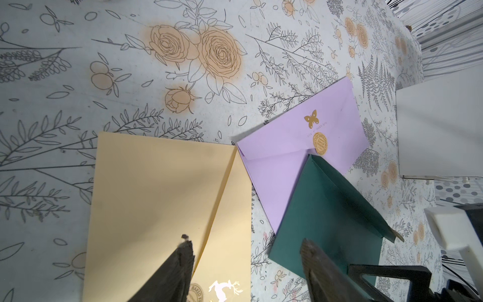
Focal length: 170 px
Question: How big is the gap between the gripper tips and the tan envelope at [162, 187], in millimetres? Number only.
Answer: 67

